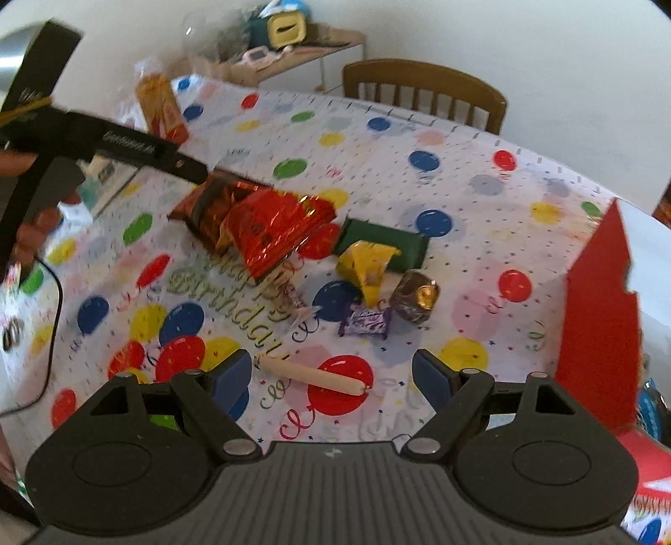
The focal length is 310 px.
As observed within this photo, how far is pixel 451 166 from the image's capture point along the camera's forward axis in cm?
37.5

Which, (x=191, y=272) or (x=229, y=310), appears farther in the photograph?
(x=191, y=272)

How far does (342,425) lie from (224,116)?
58.5cm

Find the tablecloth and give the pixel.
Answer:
(420, 268)

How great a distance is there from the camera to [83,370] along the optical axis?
0.742 feet

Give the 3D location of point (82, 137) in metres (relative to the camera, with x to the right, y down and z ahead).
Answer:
(-0.134, -0.077, 0.116)

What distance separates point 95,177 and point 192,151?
6.69 inches

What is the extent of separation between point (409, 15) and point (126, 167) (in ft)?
3.283

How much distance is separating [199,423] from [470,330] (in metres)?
0.222

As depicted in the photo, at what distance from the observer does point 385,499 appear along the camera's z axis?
4.2 cm

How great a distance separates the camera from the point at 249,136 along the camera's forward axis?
18.25 inches

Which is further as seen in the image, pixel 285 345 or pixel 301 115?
pixel 301 115

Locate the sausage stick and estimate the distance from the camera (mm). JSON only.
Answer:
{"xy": [315, 375], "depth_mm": 216}

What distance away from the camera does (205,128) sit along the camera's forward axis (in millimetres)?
511

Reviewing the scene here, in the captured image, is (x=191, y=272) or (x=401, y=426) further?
(x=191, y=272)

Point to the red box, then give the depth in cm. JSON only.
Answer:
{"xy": [600, 319], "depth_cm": 15.8}

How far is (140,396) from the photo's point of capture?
0.069m

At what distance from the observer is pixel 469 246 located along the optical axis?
0.289 meters

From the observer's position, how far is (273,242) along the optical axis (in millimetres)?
247

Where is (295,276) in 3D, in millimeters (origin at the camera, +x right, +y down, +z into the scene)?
(-32, -3, 279)
